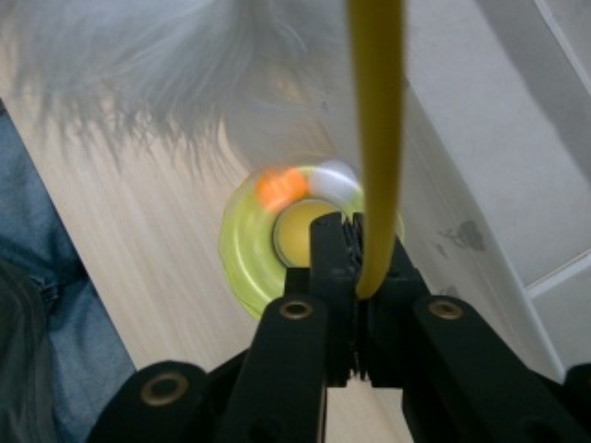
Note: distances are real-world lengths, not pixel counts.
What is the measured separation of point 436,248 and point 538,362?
0.087 m

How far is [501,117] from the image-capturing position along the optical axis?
0.406 meters

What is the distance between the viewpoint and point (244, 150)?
1.310ft

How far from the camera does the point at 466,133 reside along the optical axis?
1.323 ft

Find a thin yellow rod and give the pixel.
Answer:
(375, 139)

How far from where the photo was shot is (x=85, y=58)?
391 millimetres

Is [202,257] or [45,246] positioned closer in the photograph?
[202,257]

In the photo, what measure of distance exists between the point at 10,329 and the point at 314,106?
35.0 centimetres

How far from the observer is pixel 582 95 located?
408 mm

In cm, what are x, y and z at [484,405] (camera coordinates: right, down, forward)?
(2.4, 2.3, 5.0)

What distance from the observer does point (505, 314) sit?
21.8 cm

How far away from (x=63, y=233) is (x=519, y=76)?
50.8cm

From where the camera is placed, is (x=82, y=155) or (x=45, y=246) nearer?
(x=82, y=155)

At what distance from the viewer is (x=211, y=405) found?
6.1 centimetres

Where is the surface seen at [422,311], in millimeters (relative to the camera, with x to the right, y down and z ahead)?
(23, 16, 72)

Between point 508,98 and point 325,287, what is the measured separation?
41.3 centimetres

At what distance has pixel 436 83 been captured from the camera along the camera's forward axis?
1.336 ft

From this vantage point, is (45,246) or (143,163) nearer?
(143,163)
